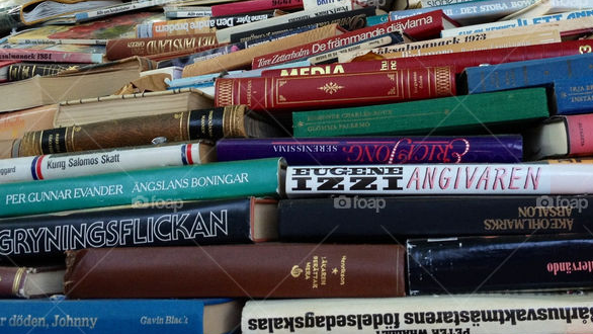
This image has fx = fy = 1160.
Of the two, the white book spine at [427, 319] and the red book spine at [335, 89], which is closest to the camera? the white book spine
need distance the red book spine at [335, 89] to the leather bound book at [237, 270]
No need to be exact. 6 inches
Work out how far the leather bound book at [237, 270] is from the camera's viewpoint. No need to be exact. 28 inches
If you stretched a string from the white book spine at [427, 319] straight to the green book spine at [142, 187], how long would it be? No need to be exact. 8 inches
camera to the green book spine at [142, 187] distance pls
No need to be exact. 31 inches
How far does the camera sit from point [438, 286]? No need to be exact. 28 inches
